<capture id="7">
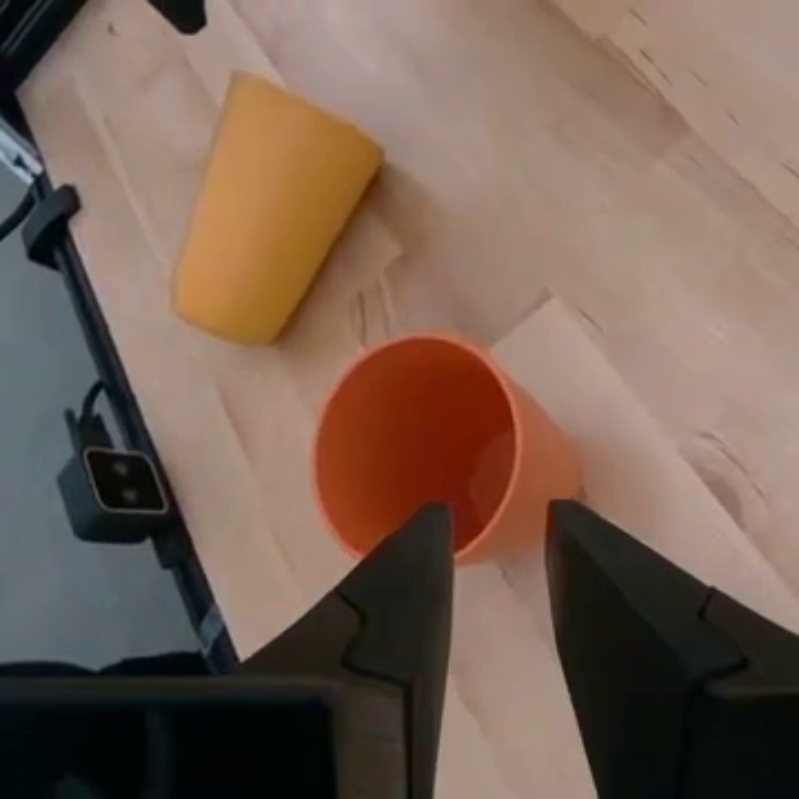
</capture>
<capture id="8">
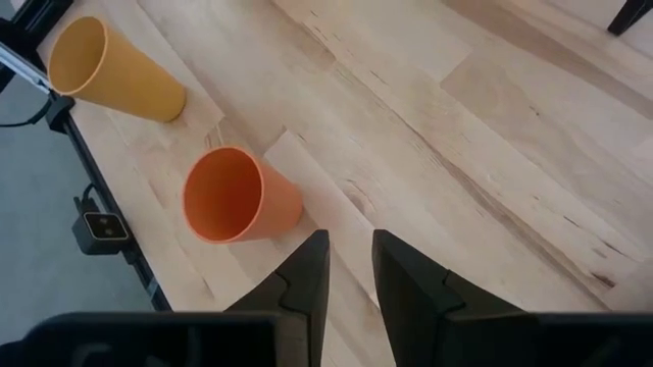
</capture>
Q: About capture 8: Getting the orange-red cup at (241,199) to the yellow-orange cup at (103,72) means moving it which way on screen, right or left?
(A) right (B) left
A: (B)
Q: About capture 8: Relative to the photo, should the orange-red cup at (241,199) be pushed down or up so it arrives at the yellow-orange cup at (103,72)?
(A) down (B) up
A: (B)
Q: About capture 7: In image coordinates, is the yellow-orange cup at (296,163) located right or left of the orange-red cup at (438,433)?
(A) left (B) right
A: (A)
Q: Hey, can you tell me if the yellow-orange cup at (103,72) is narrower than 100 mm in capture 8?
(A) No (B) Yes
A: (B)
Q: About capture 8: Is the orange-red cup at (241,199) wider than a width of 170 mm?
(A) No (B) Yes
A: (A)
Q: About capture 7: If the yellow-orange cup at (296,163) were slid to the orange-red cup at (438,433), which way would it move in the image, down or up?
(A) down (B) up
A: (A)
